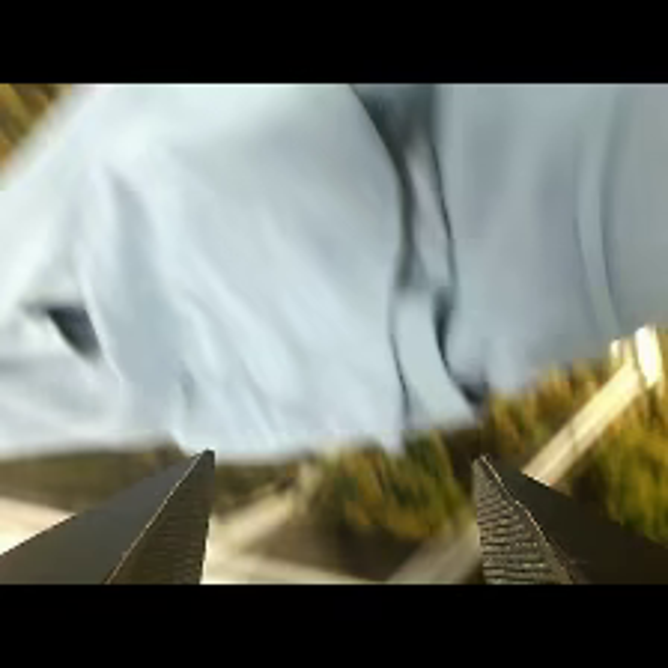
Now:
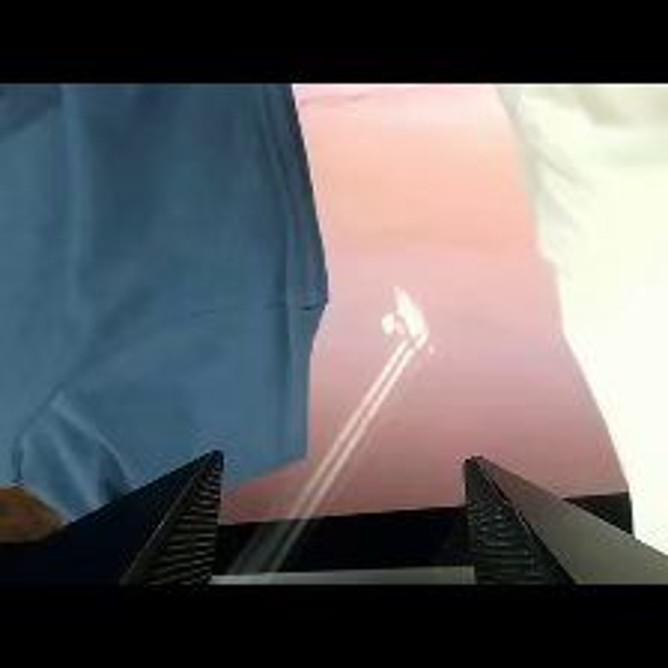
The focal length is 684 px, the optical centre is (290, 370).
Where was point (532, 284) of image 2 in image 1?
out of view
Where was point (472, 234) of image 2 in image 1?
out of view
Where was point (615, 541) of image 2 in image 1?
on the gripper
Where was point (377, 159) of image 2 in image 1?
out of view
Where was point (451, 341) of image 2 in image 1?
out of view
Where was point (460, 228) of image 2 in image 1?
out of view
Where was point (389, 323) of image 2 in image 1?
out of view
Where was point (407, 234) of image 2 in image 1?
out of view
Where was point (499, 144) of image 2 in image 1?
out of view
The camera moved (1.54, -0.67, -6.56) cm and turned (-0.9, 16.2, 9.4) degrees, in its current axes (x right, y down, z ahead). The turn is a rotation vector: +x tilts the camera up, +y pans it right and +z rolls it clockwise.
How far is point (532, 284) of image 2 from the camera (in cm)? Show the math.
In image 1: out of view, so can't triangulate
Depth by eye ≈ 24.1 cm
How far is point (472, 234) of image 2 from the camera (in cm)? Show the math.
In image 1: out of view, so can't triangulate
Depth by eye ≈ 24.0 cm
